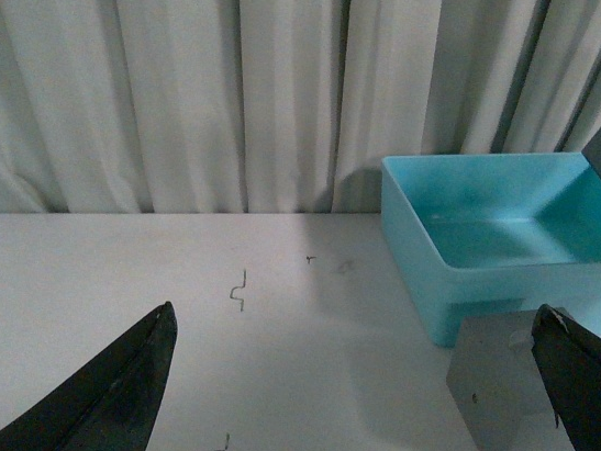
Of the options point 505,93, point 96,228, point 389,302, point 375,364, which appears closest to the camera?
point 375,364

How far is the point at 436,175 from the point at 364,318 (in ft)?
0.761

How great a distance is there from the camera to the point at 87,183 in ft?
1.970

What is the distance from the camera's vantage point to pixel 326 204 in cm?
63.7

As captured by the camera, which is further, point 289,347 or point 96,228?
point 96,228

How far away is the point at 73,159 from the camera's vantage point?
0.575m

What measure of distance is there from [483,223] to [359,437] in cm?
39.0

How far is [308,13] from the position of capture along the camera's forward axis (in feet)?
1.574

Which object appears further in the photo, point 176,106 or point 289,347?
point 176,106

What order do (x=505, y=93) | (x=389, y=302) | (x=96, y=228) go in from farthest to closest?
1. (x=96, y=228)
2. (x=505, y=93)
3. (x=389, y=302)

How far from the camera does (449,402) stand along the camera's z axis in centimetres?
37.9

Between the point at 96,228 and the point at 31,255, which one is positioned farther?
the point at 96,228

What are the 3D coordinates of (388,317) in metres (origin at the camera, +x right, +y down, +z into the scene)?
(0.094, 0.098, 0.468)

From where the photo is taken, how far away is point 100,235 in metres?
0.593

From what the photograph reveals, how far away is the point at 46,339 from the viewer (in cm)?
44.0

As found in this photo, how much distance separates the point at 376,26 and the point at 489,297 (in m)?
0.310

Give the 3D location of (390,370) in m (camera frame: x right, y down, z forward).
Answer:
(0.084, 0.135, 0.409)

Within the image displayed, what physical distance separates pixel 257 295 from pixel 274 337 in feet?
0.217

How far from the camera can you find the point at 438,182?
23.13 inches

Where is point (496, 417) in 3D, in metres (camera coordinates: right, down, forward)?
(0.140, 0.138, 0.313)

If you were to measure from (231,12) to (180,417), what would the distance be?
1.370 feet

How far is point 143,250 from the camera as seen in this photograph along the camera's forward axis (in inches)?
22.26

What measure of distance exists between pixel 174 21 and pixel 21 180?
332 mm
